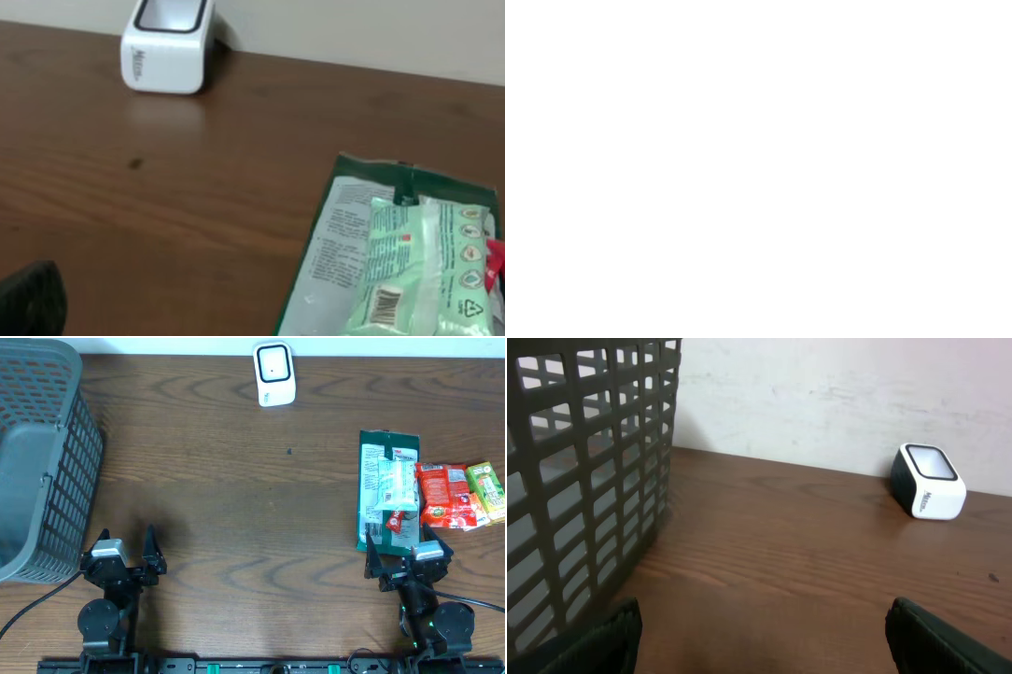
Prompt: How far is the barcode near [383, 304] in front of your fingers, counting only the gripper's forward direction?
Response: 0.125 m

Prompt: find the forward offset of the packets near [302, 287] from the fingertips along the tool axis
Response: 0.152 m

Prompt: Operator check: the barcode near [383, 304] left or right of TCP?
Response: Right

Prompt: distance left right from fingers to the packets near [302, 287]?
Response: 0.004 m to the right

Prompt: how far is the barcode near [383, 304] off the gripper line vertically in the hand cam
Response: 0.128 m down

